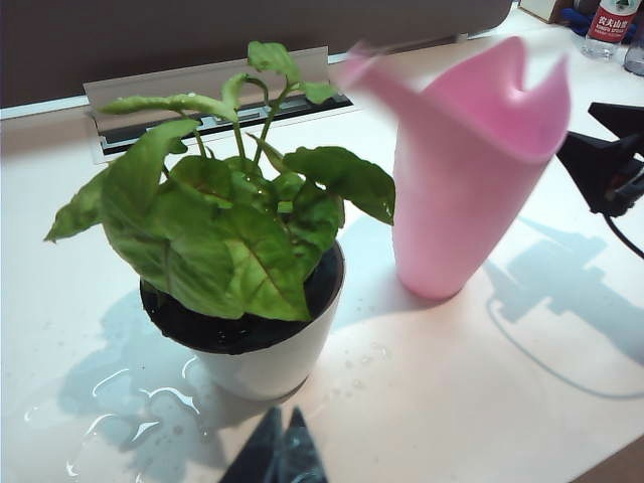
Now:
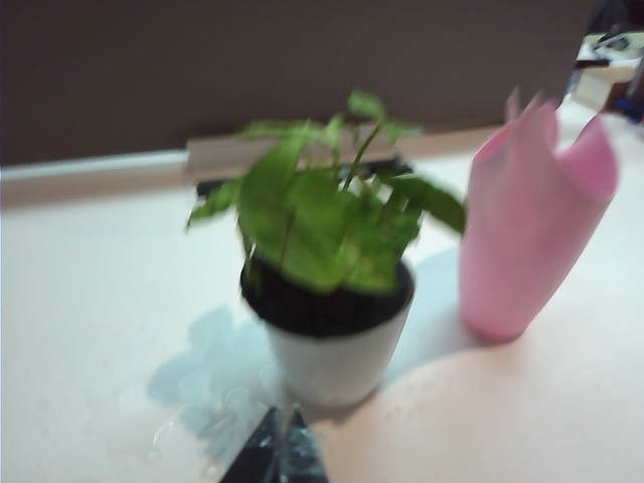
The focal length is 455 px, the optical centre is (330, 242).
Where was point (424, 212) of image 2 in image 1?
[344, 199]
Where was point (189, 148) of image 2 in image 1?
[88, 95]
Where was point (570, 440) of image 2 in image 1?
[509, 401]
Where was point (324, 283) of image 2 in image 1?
[224, 315]
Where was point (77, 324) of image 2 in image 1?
out of view
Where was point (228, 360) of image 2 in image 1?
[150, 355]
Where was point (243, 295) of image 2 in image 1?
[143, 304]
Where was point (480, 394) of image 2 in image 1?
[420, 362]
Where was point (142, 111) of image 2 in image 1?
[21, 57]
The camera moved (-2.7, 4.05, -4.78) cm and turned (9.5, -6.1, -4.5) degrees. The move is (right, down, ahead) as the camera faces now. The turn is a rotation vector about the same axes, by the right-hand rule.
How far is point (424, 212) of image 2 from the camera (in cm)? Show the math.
Match in image 1: (344, 199)
Lens distortion: small
Corrected for the turn = (344, 199) rotated by (-9.5, 6.1, 4.5) degrees = (393, 278)
Disparity in y = 278 - 212 = 66 px
Pixels from centre = 278 - 242 = 36 px
Depth = (focal length × move down - pixels from centre × move ahead) / disparity = (455 × 4.05 - 36 × (-4.78)) / 66 = (1842.75 - (-172.08)) / 66 = 2014.83 / 66 = 30.5 cm
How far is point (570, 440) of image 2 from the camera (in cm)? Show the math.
Match in image 1: (509, 401)
Lens distortion: small
Corrected for the turn = (509, 401) rotated by (-9.5, 6.1, 4.5) degrees = (567, 521)
Disparity in y = 521 - 440 = 81 px
Pixels from centre = 521 - 242 = 279 px
Depth = (focal length × move down - pixels from centre × move ahead) / disparity = (455 × 4.05 - 279 × (-4.78)) / 81 = (1842.75 - (-1333.62)) / 81 = 3176.37 / 81 = 39.2 cm
